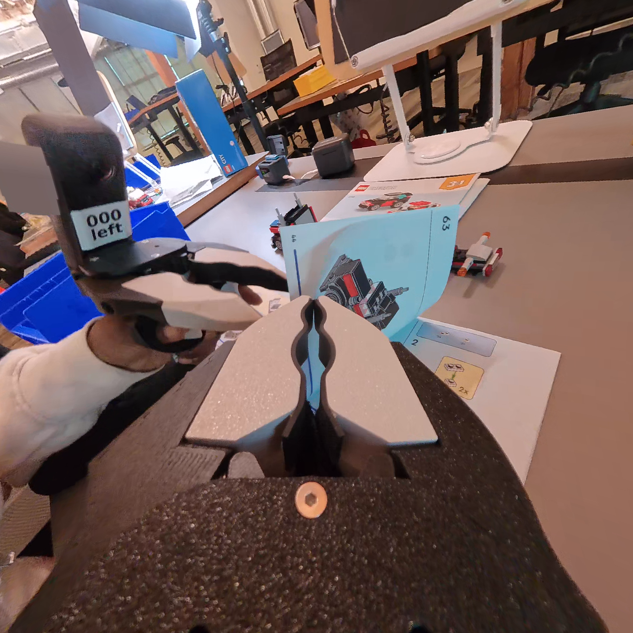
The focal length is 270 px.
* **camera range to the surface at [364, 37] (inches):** 15
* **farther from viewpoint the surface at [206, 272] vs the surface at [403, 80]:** surface at [403, 80]
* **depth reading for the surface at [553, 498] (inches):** 5
